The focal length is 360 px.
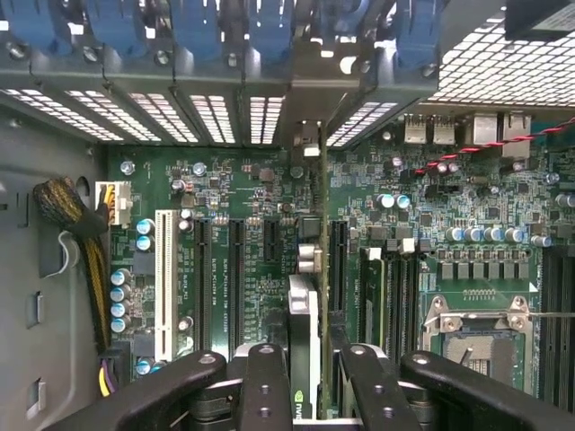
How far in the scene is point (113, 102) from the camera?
0.129 metres

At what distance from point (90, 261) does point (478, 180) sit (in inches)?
9.44

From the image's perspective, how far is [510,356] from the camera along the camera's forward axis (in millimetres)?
233

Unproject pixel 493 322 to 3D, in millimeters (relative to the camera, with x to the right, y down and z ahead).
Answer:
(136, 68, 231)

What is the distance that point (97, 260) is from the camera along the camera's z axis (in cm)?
19.4

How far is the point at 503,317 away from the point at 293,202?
156 millimetres

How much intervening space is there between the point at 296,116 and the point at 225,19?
52 mm

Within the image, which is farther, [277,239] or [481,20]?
[277,239]

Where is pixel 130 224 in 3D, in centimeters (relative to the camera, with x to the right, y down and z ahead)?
(-9.3, 0.3, 21.1)

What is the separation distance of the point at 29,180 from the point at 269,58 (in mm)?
116

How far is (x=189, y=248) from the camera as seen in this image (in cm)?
21.5

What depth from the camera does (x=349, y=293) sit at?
0.223 meters

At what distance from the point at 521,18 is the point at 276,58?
0.065m

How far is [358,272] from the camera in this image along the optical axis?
22.4 centimetres

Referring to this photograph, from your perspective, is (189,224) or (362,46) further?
(189,224)

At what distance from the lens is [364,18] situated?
0.103m

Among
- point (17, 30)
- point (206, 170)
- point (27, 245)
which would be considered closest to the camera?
point (17, 30)

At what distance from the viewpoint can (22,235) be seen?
14.3 centimetres

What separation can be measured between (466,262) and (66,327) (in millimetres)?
236

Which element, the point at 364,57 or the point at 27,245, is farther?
the point at 27,245

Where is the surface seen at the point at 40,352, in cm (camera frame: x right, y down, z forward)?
(-11.0, 5.9, 15.6)

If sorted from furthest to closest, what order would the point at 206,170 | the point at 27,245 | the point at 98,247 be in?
the point at 206,170 → the point at 98,247 → the point at 27,245

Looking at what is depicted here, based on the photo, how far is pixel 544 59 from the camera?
13.7 cm
